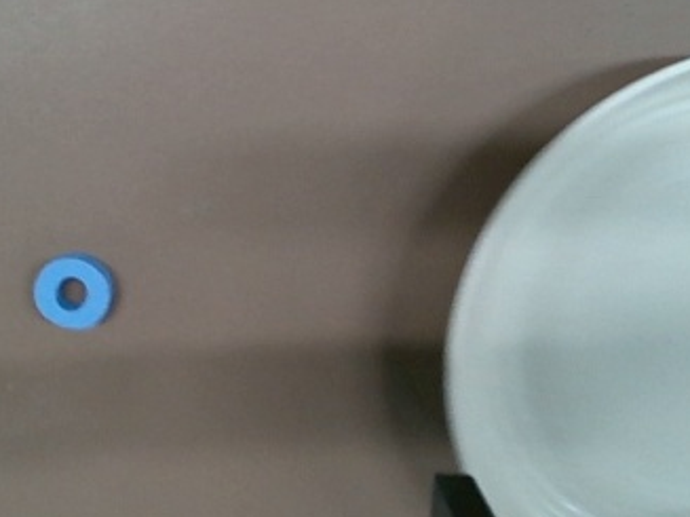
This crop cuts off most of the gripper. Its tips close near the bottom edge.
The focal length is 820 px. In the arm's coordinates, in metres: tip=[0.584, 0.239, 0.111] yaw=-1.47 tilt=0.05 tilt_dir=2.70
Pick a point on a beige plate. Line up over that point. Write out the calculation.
Beige plate: pixel (522, 319)
Going straight down, the gripper lands at: (225, 318)
Error right in the picture ≈ 0.098 m
Error up in the picture ≈ 0.001 m
Picture right, in the arm's axes = (cos(yaw), sin(yaw)) = (cos(-1.47), sin(-1.47)) = (0.101, -0.995)
Picture up, in the arm's axes = (-sin(yaw), cos(yaw)) = (0.995, 0.101)
Move = error right × picture right + error up × picture up = 0.098 × (0.101, -0.995) + 0.001 × (0.995, 0.101) = (0.011, -0.097) m
Target = tip + move = (0.584, 0.239) + (0.011, -0.097) = (0.595, 0.142) m
Length of the move = √(0.011² + (-0.097)²) = 0.098 m
Lined up already (within 0.02 m)? 0.098 ≥ 0.02, so no
